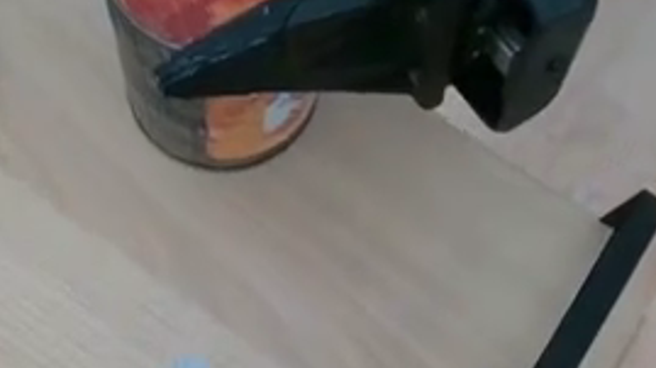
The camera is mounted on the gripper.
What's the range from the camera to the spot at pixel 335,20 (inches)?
It's 8 inches away.
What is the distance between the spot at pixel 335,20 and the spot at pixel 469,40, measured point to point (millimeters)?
~35 millimeters
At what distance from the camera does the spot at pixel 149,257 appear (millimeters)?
Roughly 289 millimeters.
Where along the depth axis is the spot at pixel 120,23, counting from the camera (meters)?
Roughly 0.23 meters from the viewpoint.
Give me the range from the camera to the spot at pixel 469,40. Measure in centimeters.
Somewhere near 21 centimeters.
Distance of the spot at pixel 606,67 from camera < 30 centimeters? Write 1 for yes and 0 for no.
0
